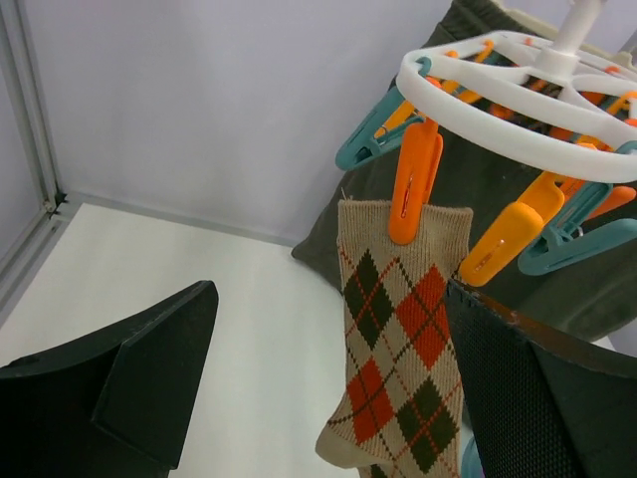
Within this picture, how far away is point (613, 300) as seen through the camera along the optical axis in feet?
1.22

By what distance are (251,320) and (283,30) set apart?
0.42 metres

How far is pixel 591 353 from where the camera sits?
7.9 cm

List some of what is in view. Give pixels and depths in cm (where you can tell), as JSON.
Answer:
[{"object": "orange peg", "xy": [415, 183]}, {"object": "hanger ring", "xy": [518, 100]}, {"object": "sock", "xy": [398, 340], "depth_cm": 20.3}]

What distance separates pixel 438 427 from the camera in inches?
7.77

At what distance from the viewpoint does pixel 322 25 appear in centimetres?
50.3

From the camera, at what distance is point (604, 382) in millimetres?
61

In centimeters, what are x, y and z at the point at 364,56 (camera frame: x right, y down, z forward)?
(5.6, -25.1, 52.9)

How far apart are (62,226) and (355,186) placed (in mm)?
486

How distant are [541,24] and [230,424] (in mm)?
574

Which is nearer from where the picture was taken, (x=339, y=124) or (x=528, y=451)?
(x=528, y=451)

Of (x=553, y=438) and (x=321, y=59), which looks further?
(x=321, y=59)

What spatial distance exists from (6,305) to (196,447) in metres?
0.33

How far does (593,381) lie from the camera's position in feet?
0.21

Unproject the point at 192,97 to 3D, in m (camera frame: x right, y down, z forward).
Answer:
(-0.194, -0.211, 0.572)

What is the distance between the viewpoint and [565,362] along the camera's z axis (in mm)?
73

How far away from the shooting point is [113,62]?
0.54 metres
